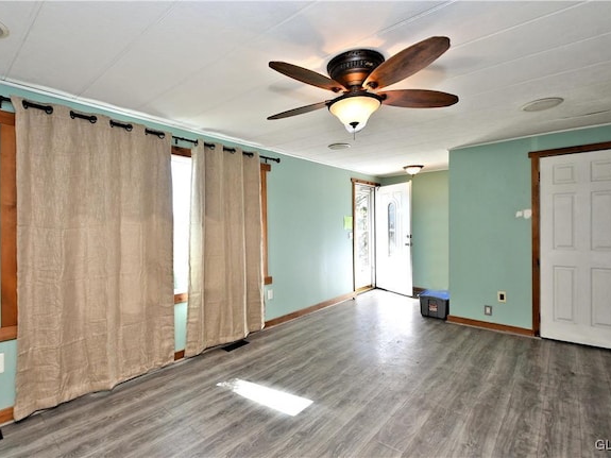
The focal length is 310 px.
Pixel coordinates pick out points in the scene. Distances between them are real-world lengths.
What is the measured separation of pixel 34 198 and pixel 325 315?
3643 mm

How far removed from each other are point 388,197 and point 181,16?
5011 millimetres

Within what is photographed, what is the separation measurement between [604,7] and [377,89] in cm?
105

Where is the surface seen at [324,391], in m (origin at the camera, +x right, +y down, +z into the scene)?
(0.15, 1.31, 2.51)

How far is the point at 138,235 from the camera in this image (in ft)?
8.72

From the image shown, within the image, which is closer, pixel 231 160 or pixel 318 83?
pixel 318 83

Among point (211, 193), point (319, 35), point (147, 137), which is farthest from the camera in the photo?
point (211, 193)

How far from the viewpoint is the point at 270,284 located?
403 centimetres

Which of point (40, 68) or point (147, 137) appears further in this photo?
point (147, 137)

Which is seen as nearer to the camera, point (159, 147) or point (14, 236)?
point (14, 236)

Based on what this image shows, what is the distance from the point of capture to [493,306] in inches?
158

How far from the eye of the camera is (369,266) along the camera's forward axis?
6339mm

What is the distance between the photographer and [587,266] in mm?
3463

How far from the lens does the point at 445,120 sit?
119 inches

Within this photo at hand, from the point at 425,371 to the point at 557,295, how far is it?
6.50 feet

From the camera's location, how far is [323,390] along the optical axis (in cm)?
253

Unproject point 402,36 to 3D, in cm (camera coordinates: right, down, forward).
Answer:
(51, -102, 166)

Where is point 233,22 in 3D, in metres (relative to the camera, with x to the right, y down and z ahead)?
(-0.36, -1.01, 1.51)

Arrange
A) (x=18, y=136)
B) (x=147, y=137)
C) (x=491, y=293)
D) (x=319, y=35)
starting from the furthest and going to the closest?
1. (x=491, y=293)
2. (x=147, y=137)
3. (x=18, y=136)
4. (x=319, y=35)

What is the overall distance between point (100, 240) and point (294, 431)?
2.04 m

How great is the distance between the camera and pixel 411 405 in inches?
91.7

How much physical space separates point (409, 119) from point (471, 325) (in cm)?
284

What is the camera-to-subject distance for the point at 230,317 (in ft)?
11.2
